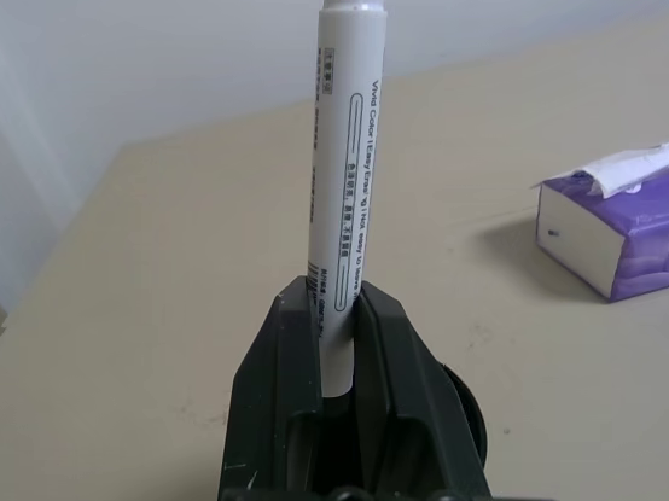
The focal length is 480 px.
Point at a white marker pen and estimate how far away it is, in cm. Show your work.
Pixel: (345, 162)
Opposite edges: (313, 170), (372, 173)
Size in the image = sqrt((372 - 313)^2 + (173 - 170)^2) = 59 px
Real size ≈ 1.4 cm
Distance = focal length * real size / size in the image = 480 * 1.4 / 59 = 11.4 cm
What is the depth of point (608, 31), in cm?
86.1
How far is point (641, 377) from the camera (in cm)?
28.7
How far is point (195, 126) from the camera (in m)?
0.976
